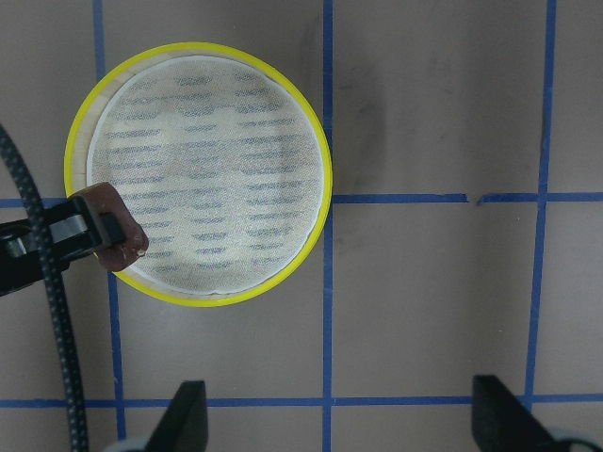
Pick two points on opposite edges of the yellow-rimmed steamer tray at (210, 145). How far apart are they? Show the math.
Actual size ≈ 22.5 cm
Opposite edges: (133, 58), (272, 286)
Size in pixels = sqrt((272 - 133)^2 + (286 - 58)^2) = 267 px
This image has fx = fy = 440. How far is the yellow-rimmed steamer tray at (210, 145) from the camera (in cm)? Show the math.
Depth = focal length * actual size / size in pixels = 440 * 22.5 / 267 = 37.1 cm
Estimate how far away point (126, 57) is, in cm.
46.1
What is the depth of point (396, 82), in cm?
46.4
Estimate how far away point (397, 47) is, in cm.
45.9
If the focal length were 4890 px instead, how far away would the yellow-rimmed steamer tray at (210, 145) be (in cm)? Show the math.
Depth = focal length * actual size / size in pixels = 4890 * 22.5 / 267 = 412.1 cm
